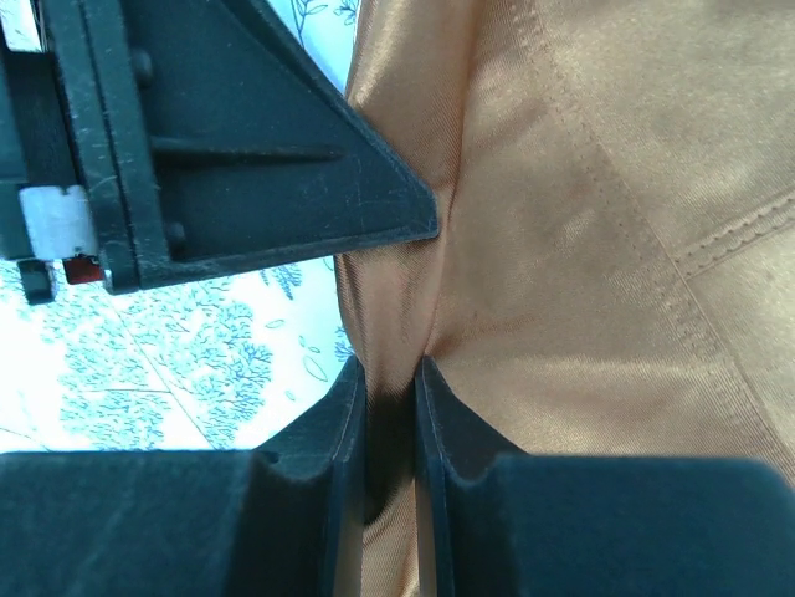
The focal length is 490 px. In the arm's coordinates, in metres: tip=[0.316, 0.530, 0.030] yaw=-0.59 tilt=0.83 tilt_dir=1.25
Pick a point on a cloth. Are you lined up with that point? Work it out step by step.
Cloth: pixel (600, 295)
Spot straight below the gripper: (393, 366)
Error right in the picture ≈ 0.058 m
Error up in the picture ≈ 0.022 m
Picture right, in the arm's axes = (cos(yaw), sin(yaw)) = (cos(-0.59), sin(-0.59)) = (0.831, -0.556)
Picture up, in the arm's axes = (-sin(yaw), cos(yaw)) = (0.556, 0.831)
Move = error right × picture right + error up × picture up = 0.058 × (0.831, -0.556) + 0.022 × (0.556, 0.831) = (0.060, -0.014) m
Goal = tip + move = (0.316, 0.530) + (0.060, -0.014) = (0.376, 0.516) m
Length of the move = √(0.060² + (-0.014)²) = 0.062 m
Lined up (within 0.02 m)? 0.062 ≥ 0.02, so no
